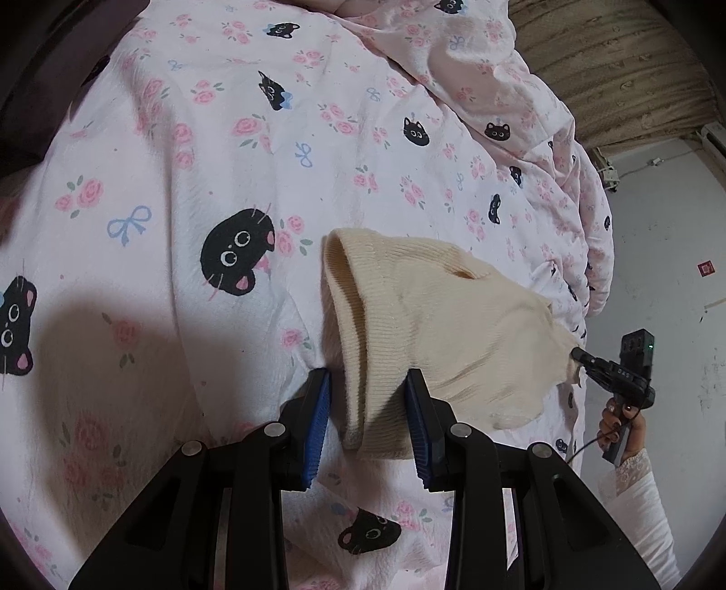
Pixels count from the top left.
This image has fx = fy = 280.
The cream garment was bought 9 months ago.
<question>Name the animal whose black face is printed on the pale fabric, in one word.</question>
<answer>Cat</answer>
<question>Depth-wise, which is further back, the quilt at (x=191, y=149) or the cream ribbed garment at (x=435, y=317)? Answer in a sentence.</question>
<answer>Comparing how far the quilt at (x=191, y=149) and the cream ribbed garment at (x=435, y=317) are from the camera, the farther is the cream ribbed garment.</answer>
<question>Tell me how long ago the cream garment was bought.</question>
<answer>9 months ago</answer>
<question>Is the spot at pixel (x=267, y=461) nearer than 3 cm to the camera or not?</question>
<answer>no</answer>
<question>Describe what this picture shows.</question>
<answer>A black gripper with two jaws reaches toward a cream garment lying on pale pink bedding printed with black cat faces, roses and bows, while a hand at the right holds another black gripper device at the garment's far end.</answer>
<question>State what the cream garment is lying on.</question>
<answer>The cream garment is lying on the pale pink bedding with a printed pattern.</answer>
